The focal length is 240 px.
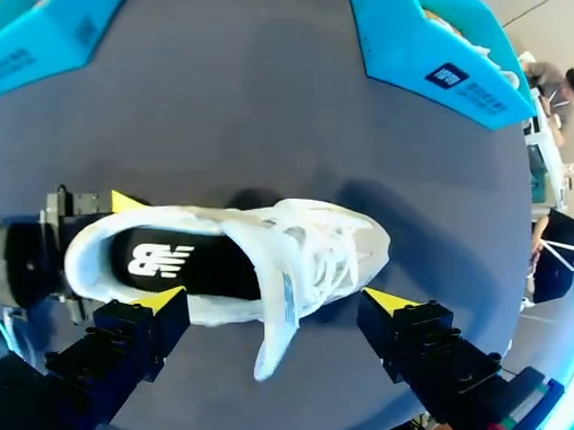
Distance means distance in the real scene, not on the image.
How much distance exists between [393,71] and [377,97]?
0.154 feet

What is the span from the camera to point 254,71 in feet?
0.82

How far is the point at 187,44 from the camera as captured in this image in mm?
230

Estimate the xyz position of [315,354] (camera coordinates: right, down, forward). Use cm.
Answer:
(3.9, 18.0, 26.6)

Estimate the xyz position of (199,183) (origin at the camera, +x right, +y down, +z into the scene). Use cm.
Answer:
(-9.2, -3.3, 23.7)

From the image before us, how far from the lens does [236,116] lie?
246mm

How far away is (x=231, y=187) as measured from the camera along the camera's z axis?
0.803 feet

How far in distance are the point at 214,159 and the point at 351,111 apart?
183 mm

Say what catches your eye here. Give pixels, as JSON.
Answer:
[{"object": "raised tongue", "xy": [276, 335]}]

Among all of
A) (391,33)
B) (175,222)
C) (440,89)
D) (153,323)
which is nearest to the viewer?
(153,323)

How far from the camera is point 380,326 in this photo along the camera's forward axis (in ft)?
0.29

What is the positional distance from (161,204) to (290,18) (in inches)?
12.38

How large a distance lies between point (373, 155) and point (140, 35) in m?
0.36

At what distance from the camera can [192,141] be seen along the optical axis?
23.5cm

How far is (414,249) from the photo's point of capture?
0.30m

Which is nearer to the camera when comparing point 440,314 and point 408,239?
point 440,314

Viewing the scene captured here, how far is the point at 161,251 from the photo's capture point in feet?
0.61
